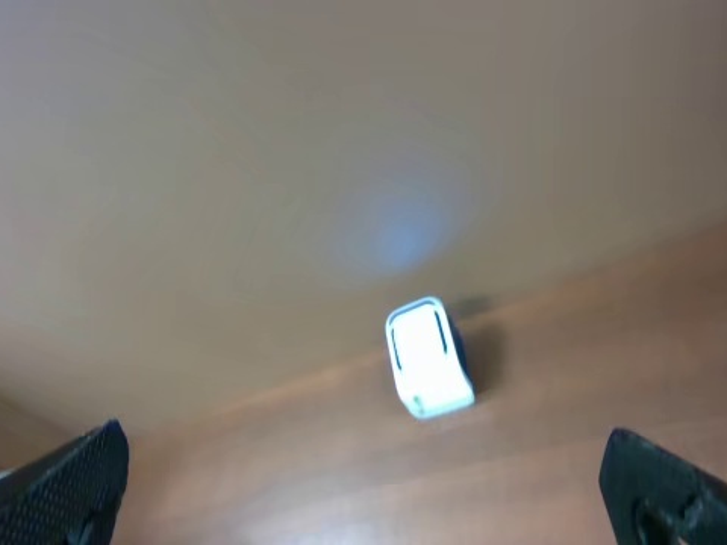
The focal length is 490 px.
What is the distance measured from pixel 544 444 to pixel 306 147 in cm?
43.1

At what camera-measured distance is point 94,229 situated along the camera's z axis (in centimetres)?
67.0

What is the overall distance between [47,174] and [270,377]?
46.6cm

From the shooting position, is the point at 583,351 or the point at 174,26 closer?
the point at 174,26

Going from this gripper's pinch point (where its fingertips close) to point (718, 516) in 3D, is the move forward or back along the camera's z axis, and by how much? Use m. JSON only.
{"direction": "back", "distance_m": 0.031}

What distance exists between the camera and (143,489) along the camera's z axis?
89.2cm

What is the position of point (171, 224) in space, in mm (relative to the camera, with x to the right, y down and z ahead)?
(-258, -64, 661)

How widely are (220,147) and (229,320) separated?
30.2 cm

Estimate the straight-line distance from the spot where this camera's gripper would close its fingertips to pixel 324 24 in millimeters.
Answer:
483

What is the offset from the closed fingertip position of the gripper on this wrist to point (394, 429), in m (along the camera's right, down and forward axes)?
(0.043, 0.179, 0.573)

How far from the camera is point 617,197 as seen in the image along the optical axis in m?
0.598

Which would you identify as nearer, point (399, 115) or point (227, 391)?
point (399, 115)

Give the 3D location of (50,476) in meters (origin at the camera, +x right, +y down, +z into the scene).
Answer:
(-0.047, 0.030, 0.073)

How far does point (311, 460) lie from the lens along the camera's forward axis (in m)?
0.712

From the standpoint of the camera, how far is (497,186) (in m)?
0.598

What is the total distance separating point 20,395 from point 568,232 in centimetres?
102.9

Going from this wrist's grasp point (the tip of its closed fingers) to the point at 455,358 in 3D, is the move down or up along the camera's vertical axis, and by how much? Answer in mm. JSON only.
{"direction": "down", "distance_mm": 71}

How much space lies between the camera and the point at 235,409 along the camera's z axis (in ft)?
2.964

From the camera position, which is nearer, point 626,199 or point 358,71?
point 358,71

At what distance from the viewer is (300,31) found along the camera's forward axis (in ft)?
1.608

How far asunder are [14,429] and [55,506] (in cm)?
112.8

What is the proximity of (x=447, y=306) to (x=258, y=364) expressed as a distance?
1.130 feet

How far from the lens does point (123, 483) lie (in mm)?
95

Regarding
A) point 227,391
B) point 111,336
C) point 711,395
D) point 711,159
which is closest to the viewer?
point 711,395

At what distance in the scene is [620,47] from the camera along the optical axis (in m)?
0.486

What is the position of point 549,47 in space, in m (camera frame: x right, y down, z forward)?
(0.187, -0.226, 0.489)

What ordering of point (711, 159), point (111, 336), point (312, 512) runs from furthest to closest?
point (111, 336)
point (312, 512)
point (711, 159)
